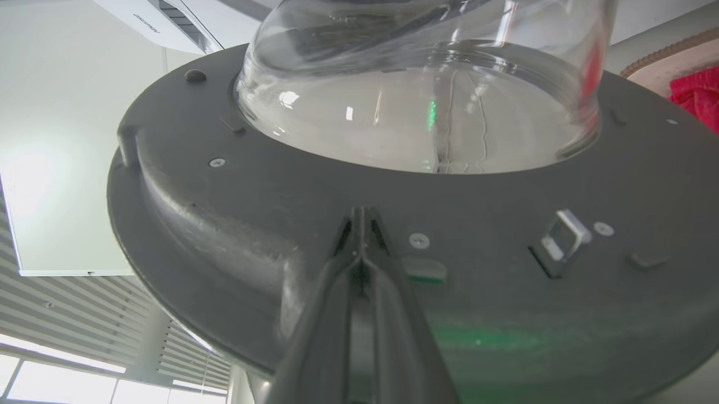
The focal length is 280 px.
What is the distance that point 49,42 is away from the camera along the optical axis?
0.857m

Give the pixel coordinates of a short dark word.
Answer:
(146, 18)

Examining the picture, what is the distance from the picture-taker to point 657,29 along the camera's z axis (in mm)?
393

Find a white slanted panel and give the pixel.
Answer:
(127, 7)
